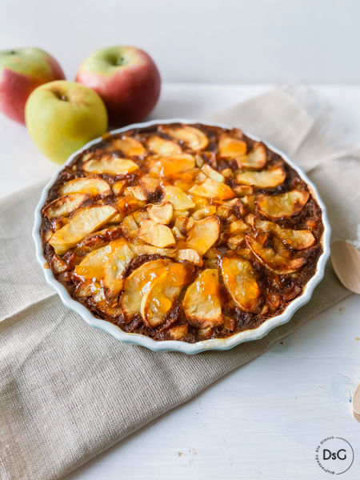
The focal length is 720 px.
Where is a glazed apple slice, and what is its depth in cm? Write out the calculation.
Position in the image: (81, 226)
Edges: (53, 246), (111, 206)
Apparent size = sqrt((111 - 53)**2 + (246 - 206)**2) = 70 px
Actual size ~ 6.2 cm
Distance = focal length * actual size / apparent size = 720 * 6.2 / 70 = 63.8 cm
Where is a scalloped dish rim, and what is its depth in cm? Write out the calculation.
Position in the image: (184, 344)
Edges: (38, 258), (323, 274)
Apparent size = sqrt((323 - 38)**2 + (274 - 258)**2) = 285 px
Actual size ~ 23.1 cm
Distance = focal length * actual size / apparent size = 720 * 23.1 / 285 = 58.4 cm
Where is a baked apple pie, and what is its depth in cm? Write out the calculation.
Position in the image: (182, 231)
Edges: (42, 222), (321, 241)
Apparent size = sqrt((321 - 42)**2 + (241 - 222)**2) = 280 px
Actual size ~ 24.5 cm
Distance = focal length * actual size / apparent size = 720 * 24.5 / 280 = 63.0 cm
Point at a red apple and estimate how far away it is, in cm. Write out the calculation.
Position in the image: (122, 82)
Edges: (94, 53), (150, 110)
Apparent size = sqrt((150 - 94)**2 + (110 - 53)**2) = 80 px
Actual size ~ 8.7 cm
Distance = focal length * actual size / apparent size = 720 * 8.7 / 80 = 78.3 cm
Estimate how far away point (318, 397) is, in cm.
59.0
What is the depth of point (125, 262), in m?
0.607
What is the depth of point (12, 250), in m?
0.678
